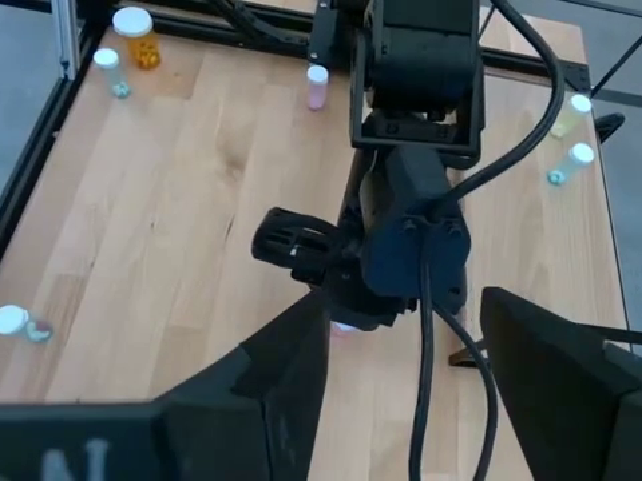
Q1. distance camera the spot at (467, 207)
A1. I'd estimate 518 mm.

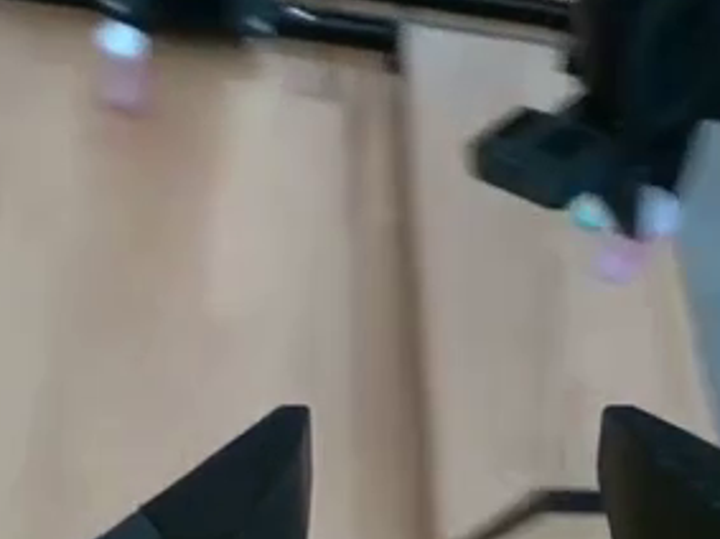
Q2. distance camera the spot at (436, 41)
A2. I'd estimate 642 mm.

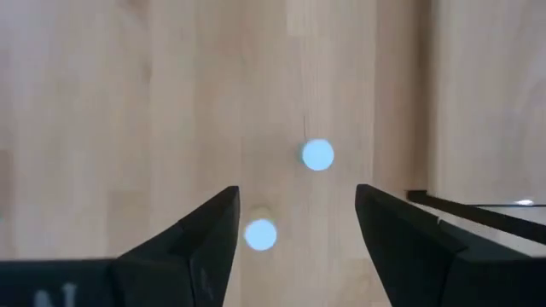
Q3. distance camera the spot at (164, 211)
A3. I'd estimate 288 mm.

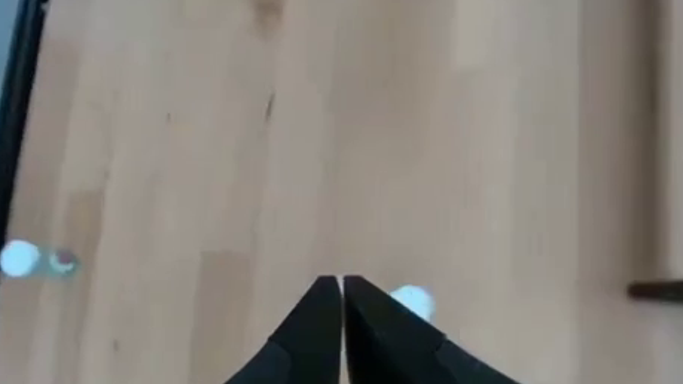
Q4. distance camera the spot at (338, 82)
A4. I'd estimate 399 mm.

